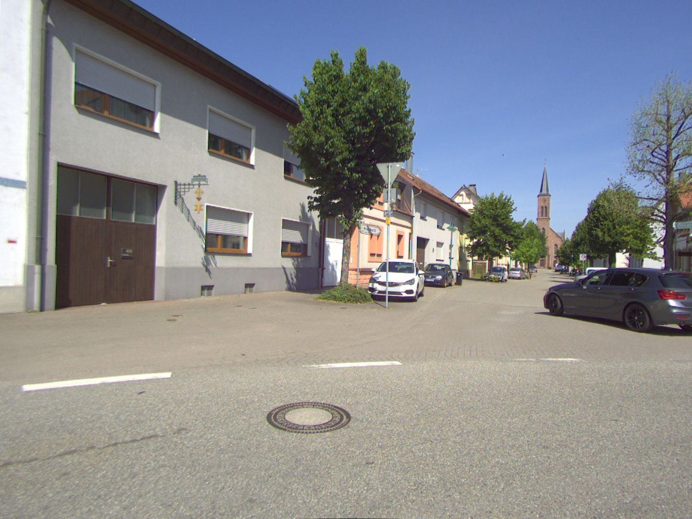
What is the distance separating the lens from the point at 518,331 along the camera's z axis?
9.08 m

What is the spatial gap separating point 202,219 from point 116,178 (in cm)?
284

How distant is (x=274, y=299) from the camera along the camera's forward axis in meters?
13.7

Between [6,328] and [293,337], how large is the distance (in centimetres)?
491

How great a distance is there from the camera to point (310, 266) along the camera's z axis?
1914 cm

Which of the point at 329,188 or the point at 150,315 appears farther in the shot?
the point at 329,188

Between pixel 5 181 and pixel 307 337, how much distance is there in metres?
6.93

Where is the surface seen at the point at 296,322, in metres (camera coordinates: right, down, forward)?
(-1.10, 1.33, 9.36)

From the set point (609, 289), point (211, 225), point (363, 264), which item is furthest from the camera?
point (363, 264)

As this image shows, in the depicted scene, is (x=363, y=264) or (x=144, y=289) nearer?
(x=144, y=289)

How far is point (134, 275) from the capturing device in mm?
11763

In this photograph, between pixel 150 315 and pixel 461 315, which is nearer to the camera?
pixel 150 315

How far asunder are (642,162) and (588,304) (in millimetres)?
17022

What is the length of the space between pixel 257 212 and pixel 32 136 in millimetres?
7491

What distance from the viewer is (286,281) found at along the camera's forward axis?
17.5m

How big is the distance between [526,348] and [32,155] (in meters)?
10.6

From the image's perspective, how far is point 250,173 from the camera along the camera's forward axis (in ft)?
50.6

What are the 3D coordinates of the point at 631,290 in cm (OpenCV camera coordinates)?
(660, 69, 969)

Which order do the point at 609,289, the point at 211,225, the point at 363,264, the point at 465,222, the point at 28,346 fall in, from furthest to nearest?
the point at 465,222, the point at 363,264, the point at 211,225, the point at 609,289, the point at 28,346

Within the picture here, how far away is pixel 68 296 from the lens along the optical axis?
10318 millimetres

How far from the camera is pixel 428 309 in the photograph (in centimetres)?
1251

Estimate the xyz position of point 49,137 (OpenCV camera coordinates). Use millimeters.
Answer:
(-6481, -2560, 9463)

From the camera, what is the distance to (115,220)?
37.0ft
